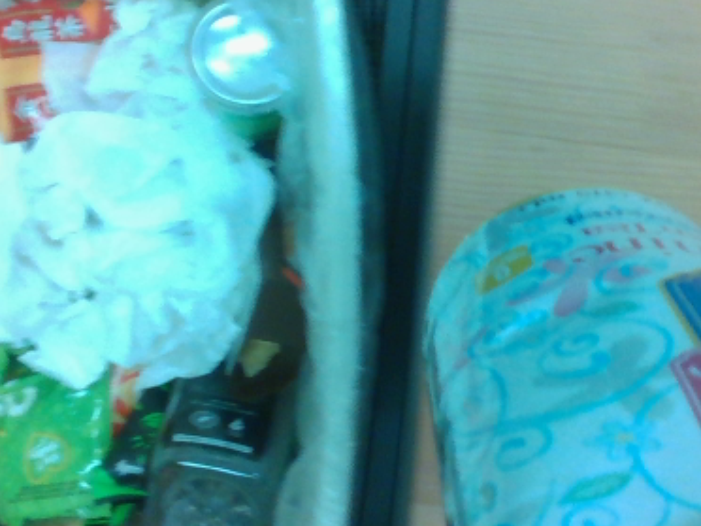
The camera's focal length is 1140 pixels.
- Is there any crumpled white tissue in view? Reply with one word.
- Yes
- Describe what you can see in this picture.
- On the left is a dark-rimmed bin with a pale plastic liner, filled with crumpled white tissue, colourful wrappers, a can and a plastic bottle. To the right, a wrapped cylindrical roll with a blue swirly pattern rests on a light wood-look surface. The image is somewhat blurry.
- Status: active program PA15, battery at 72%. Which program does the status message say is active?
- Program PA15
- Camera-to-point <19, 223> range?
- About 21.1 in
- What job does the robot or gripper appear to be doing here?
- It may be sorting or throwing away rubbish, though the photo doesn't show this for certain.
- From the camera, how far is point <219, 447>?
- About 22.0 in
